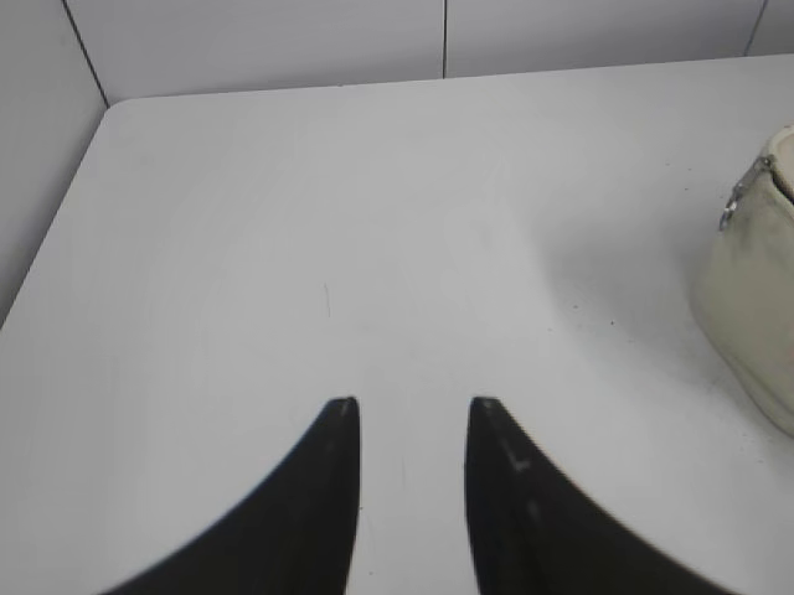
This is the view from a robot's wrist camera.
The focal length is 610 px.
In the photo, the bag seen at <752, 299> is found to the right of the gripper.
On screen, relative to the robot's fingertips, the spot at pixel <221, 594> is lower.
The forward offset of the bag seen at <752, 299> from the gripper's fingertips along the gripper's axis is 24.6 cm.
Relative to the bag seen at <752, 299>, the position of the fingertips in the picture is lower.
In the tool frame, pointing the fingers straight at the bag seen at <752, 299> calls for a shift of 21.3 cm right and 7.5 cm down.
